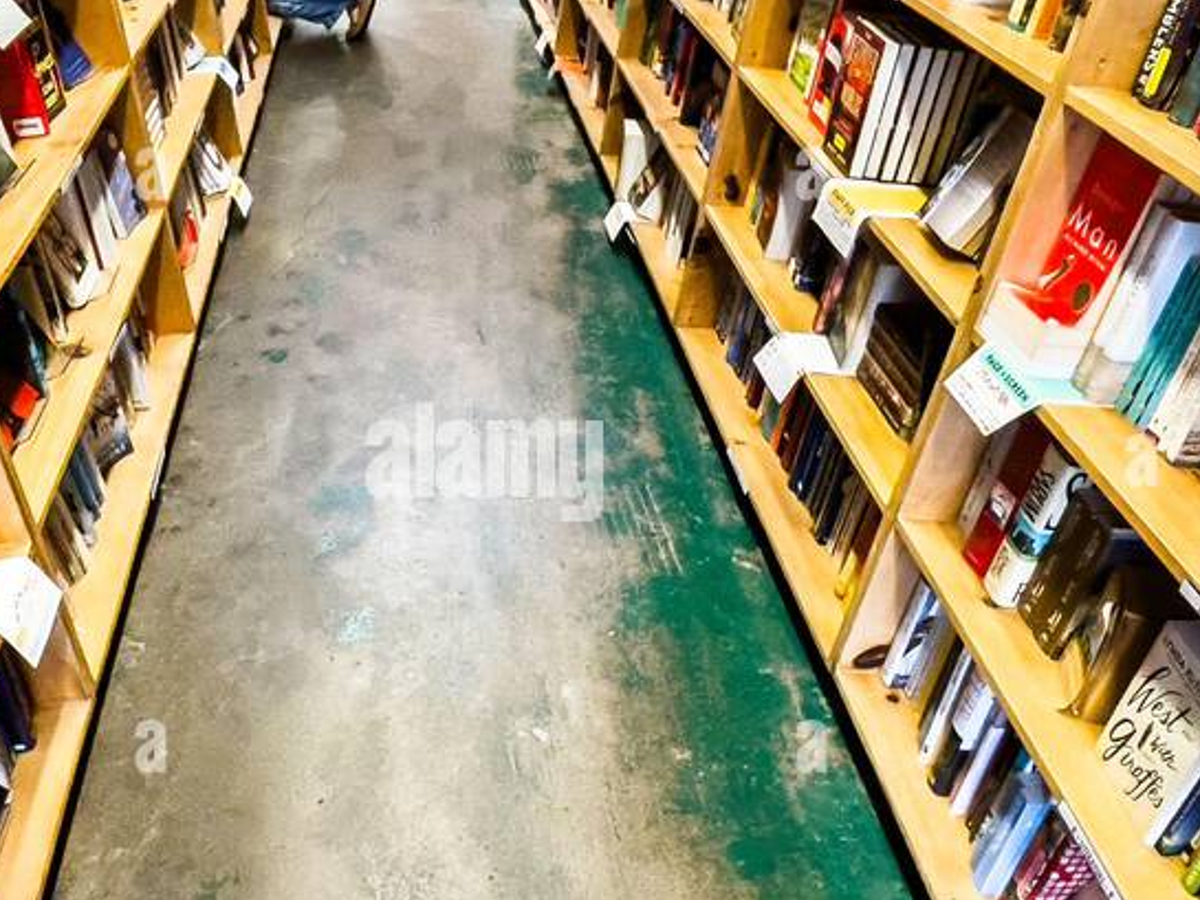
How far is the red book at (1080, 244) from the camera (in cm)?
139.0
